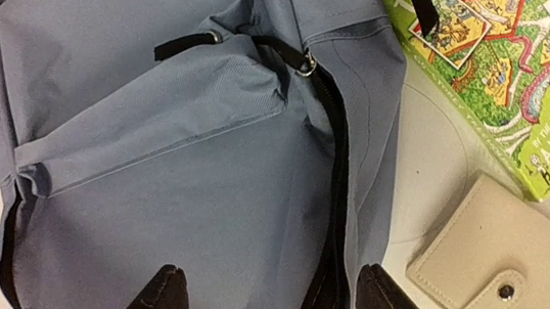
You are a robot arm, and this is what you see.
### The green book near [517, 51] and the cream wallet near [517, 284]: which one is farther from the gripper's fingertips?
The green book.

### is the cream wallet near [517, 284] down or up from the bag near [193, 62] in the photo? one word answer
Down.

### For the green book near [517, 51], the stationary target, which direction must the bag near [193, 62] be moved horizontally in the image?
Right.

